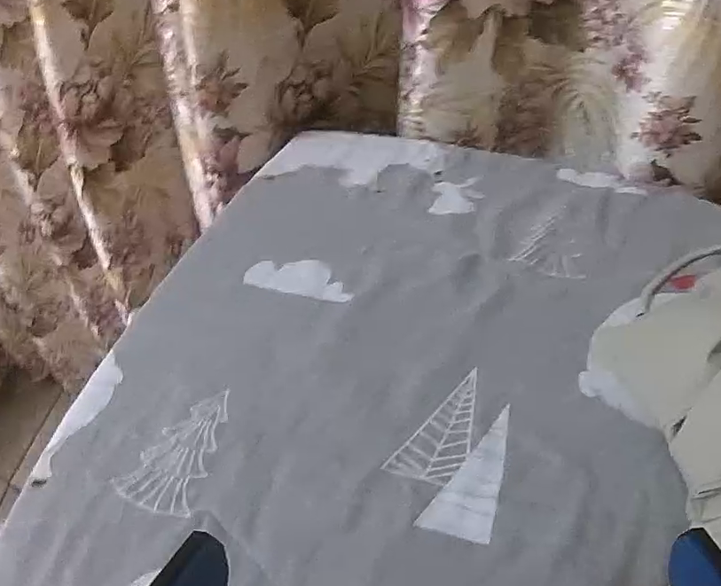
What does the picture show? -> A grey cloth printed with white trees and clouds covers a flat surface beside floral curtains, with a pale item at the right and dark gripper tips at the bottom edge.
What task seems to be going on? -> It isn't clear, but the gripper may be about to handle the pale item on the right.
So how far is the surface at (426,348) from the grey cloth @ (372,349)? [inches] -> 1.2 inches or so.
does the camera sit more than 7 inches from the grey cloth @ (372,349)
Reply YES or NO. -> YES.
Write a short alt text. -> Grey sheet with white tree and cloud prints in front of floral curtains.
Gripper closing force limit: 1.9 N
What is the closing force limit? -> 1.9 N
